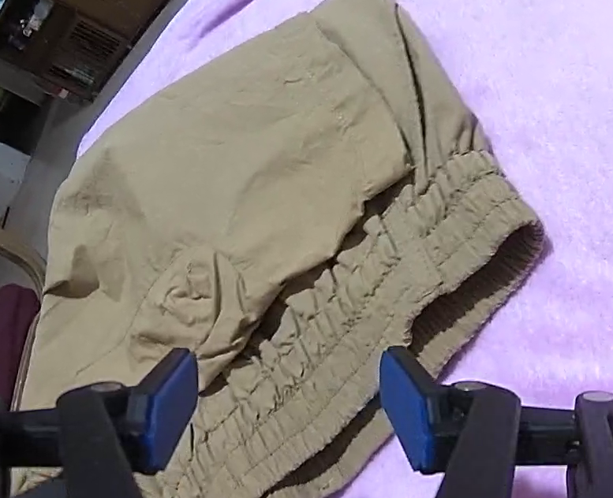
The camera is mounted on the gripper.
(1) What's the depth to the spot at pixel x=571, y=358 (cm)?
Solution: 16.8 cm
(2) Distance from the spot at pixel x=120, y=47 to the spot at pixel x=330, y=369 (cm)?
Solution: 251.2 cm
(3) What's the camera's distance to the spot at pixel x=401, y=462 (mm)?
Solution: 204 mm
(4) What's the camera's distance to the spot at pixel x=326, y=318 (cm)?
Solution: 24.0 cm
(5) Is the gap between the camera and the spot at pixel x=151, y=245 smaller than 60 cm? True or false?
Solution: true
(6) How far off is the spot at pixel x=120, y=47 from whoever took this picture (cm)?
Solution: 240.8 cm
